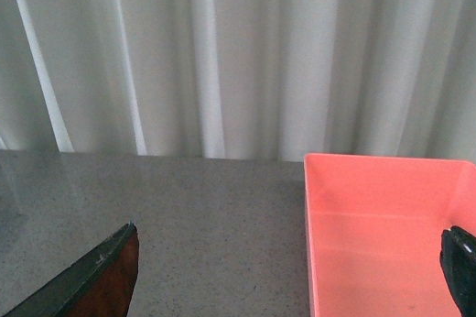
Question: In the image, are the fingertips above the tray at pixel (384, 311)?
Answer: Yes.

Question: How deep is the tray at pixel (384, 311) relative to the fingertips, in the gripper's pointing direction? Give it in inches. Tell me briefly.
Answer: 7.6 inches from the fingertips.

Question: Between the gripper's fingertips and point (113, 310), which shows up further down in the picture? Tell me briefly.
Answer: Point (113, 310) is further down in the picture.

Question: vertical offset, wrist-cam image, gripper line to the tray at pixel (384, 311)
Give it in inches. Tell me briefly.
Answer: Estimate: 11.6 inches down.

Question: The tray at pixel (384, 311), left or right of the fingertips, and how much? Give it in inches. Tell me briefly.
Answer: 5.6 inches to the right, approximately.

